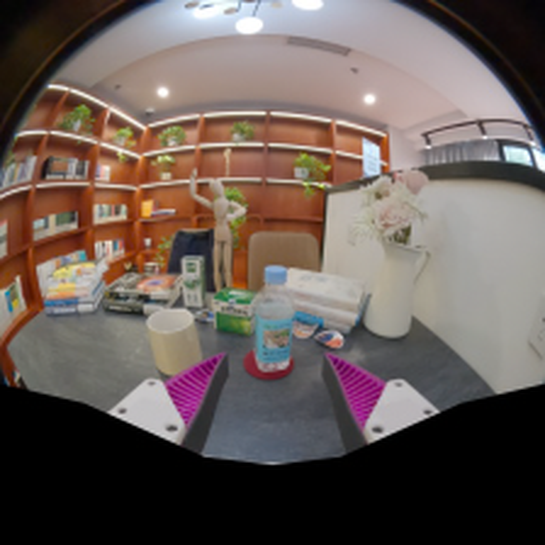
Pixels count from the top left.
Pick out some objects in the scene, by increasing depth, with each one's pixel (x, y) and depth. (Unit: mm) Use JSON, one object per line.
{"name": "clear plastic water bottle", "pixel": [273, 305], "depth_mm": 292}
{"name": "red round coaster", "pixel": [249, 361], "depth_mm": 348}
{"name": "white flower vase", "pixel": [388, 315], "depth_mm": 402}
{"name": "white and green box", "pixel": [232, 310], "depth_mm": 421}
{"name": "book stack", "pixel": [336, 302], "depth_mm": 448}
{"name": "wooden mannequin figure", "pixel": [222, 234], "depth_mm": 494}
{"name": "white and green box", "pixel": [193, 266], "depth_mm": 509}
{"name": "beige chair", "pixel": [266, 246], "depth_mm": 1140}
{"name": "green potted plant", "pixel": [125, 137], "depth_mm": 1547}
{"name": "book stack", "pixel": [103, 212], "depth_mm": 1640}
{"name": "green potted plant", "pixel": [173, 135], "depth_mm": 1897}
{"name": "book stack", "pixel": [113, 249], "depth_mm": 1939}
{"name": "green potted plant", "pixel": [242, 132], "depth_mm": 2021}
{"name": "green potted plant", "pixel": [164, 164], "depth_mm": 2082}

